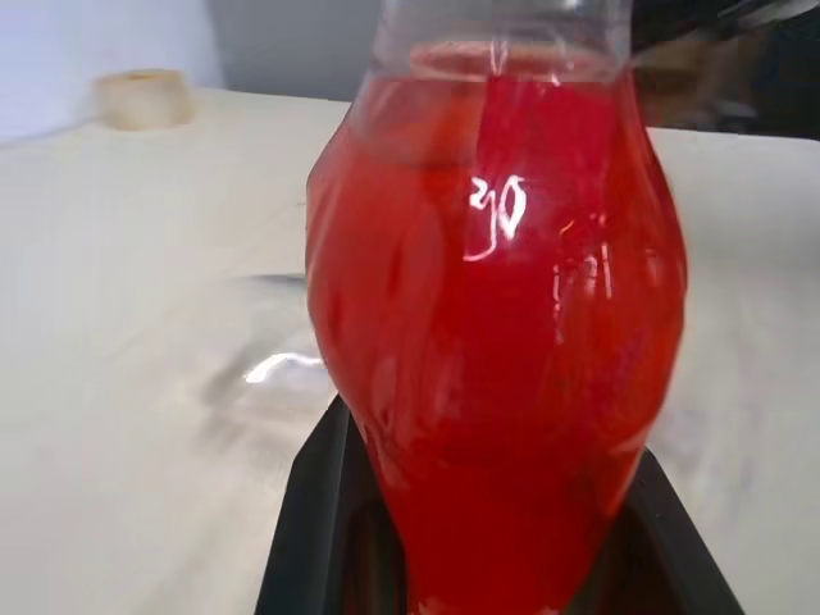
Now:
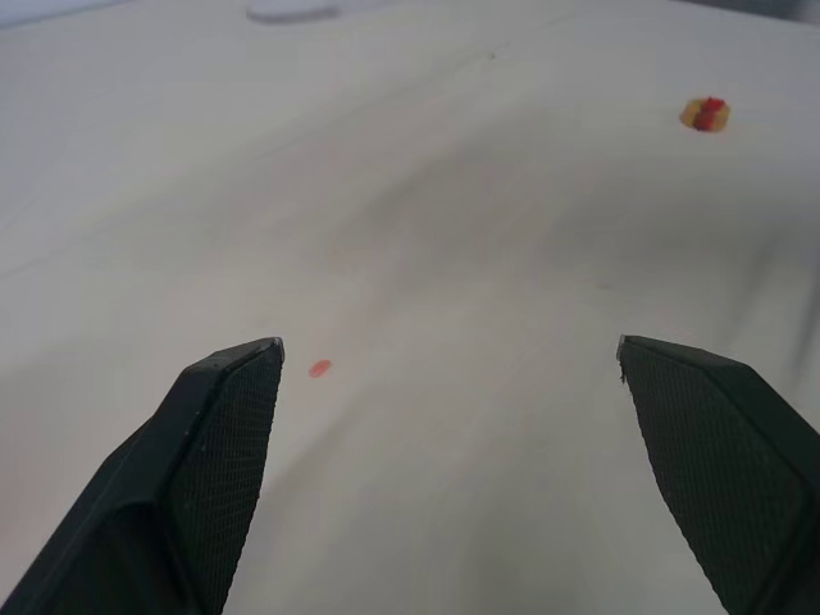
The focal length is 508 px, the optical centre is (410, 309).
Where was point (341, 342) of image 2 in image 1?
out of view
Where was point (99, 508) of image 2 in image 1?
on the gripper
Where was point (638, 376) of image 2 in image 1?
on the gripper
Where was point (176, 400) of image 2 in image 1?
on the gripper
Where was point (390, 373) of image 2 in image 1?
out of view
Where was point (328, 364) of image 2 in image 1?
out of view
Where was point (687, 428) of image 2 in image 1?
on the gripper
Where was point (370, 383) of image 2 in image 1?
out of view
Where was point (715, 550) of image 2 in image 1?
on the gripper
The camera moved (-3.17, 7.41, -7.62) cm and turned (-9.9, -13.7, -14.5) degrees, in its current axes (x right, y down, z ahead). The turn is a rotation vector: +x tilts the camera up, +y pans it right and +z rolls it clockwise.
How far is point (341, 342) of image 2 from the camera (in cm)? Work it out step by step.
Match in image 1: out of view, so can't triangulate
Depth by eye ≈ 22.1 cm
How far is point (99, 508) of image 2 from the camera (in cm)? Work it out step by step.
Match in image 1: it moves with the camera, so can't triangulate
Depth by eye ≈ 5.7 cm
